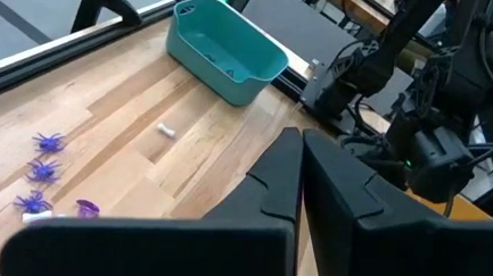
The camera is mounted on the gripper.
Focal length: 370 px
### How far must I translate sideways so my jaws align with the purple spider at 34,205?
left by 9.4 inches

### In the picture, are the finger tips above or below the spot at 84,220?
above

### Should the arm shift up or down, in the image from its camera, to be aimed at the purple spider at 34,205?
down

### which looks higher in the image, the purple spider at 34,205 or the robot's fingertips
the robot's fingertips

